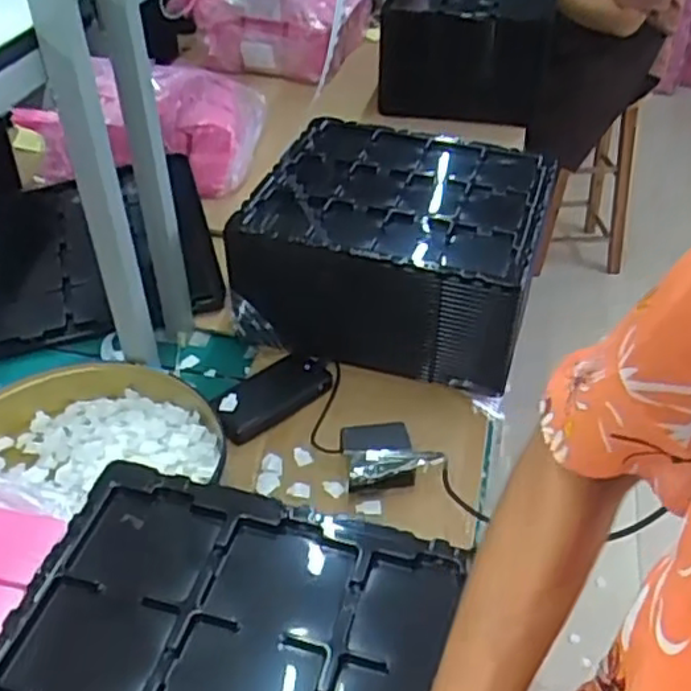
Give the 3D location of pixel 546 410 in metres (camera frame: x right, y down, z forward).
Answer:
(0.108, 0.035, 0.412)

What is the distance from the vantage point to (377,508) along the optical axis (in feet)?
2.809

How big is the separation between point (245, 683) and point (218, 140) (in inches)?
40.66

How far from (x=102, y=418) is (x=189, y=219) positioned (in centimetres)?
38.5

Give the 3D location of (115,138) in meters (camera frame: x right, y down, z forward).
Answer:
(-0.379, -0.342, 1.272)

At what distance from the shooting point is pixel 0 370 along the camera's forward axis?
1047 mm

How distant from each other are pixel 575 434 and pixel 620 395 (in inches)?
1.26

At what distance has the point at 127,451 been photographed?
866mm

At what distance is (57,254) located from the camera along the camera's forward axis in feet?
3.915

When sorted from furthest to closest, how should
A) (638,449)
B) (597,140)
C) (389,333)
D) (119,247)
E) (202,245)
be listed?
(597,140), (202,245), (389,333), (119,247), (638,449)

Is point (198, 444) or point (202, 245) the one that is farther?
point (202, 245)

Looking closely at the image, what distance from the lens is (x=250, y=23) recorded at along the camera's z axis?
1723mm

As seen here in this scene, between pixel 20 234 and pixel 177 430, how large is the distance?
534 mm

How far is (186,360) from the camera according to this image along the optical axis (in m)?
1.057

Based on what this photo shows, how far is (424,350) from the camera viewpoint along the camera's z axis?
1038mm

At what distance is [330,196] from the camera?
3.351ft

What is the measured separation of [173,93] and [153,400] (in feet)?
2.125

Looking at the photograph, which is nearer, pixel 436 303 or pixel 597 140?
pixel 436 303

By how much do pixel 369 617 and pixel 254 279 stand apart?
0.546 metres

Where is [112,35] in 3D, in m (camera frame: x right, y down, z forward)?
(-0.242, -0.323, 0.802)

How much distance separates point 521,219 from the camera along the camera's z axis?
0.972 metres

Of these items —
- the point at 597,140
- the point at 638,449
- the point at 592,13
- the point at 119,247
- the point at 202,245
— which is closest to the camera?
the point at 638,449

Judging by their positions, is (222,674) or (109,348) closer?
(222,674)
